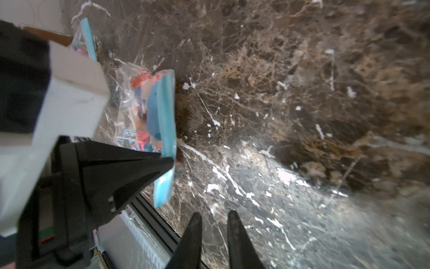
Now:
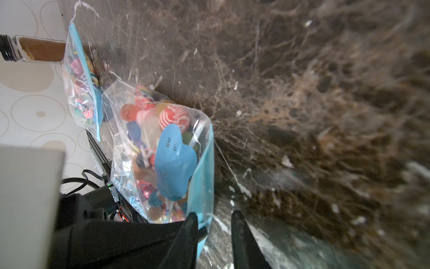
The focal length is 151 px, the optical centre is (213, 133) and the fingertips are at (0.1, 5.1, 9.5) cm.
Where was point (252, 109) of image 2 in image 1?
[220, 70]
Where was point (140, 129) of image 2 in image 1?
[142, 92]
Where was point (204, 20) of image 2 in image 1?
[195, 22]
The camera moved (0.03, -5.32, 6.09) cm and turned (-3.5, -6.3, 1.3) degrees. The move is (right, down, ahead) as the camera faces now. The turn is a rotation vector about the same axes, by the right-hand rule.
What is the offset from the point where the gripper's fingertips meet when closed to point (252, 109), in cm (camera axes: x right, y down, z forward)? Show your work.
Match in image 1: (220, 70)
Lens distortion: small, but non-square pixels can throw off triangulation
Estimated depth ~ 7.8 cm
Right of the camera = (x - centre x) * depth / focal length = (252 - 213) * 7.8 / 151 = 2.0 cm
Down from the camera = (y - centre y) * depth / focal length = (109 - 133) * 7.8 / 151 = -1.2 cm
Offset = (right, down, depth) - fingertips = (2.0, -1.2, 7.8) - (0.1, 5.1, 9.5) = (1.9, -6.3, -1.7) cm
Between the fingers? no
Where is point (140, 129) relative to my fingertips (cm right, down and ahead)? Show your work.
Match in image 1: (142, 92)
Lens distortion: small, but non-square pixels can throw off triangulation
Estimated depth ~ 11.8 cm
Right of the camera = (x - centre x) * depth / focal length = (140 - 213) * 11.8 / 151 = -5.7 cm
Down from the camera = (y - centre y) * depth / focal length = (129 - 133) * 11.8 / 151 = -0.3 cm
Offset = (right, down, depth) - fingertips = (-5.7, -0.3, 11.8) - (0.1, 5.1, 9.5) = (-5.8, -5.4, 2.3) cm
Between the fingers? no
